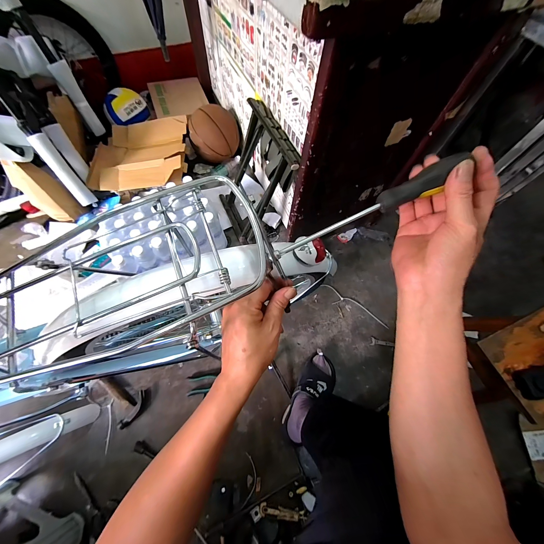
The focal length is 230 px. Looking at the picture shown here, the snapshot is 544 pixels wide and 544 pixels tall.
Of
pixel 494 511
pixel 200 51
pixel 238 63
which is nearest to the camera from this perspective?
pixel 494 511

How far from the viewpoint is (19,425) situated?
71.1 cm

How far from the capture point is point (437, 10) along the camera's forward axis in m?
0.334

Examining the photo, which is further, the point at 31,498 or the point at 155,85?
the point at 155,85

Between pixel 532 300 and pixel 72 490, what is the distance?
5.763ft

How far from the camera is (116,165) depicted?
0.988 m

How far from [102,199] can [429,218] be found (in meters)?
1.170

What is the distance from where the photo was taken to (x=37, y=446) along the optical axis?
69.0 cm

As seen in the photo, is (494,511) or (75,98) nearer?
(494,511)

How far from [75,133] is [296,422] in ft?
4.625

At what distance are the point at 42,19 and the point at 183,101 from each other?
0.561 m

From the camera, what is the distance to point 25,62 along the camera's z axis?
34.34 inches

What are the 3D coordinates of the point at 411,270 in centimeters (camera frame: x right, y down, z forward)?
(15.7, -0.2, 26.2)

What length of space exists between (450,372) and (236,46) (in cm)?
109.8

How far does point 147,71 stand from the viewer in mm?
1242

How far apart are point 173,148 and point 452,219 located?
1.071m

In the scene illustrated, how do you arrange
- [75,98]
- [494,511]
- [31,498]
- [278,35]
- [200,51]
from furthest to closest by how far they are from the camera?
[200,51]
[75,98]
[31,498]
[278,35]
[494,511]

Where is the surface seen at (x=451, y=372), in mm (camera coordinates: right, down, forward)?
(183, 102, 237)

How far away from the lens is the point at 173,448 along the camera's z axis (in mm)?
257

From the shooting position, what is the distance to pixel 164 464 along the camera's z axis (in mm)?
249

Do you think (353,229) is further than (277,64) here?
Yes

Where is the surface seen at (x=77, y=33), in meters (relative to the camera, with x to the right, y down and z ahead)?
(-0.867, -1.064, 1.038)

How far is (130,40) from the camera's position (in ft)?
3.738
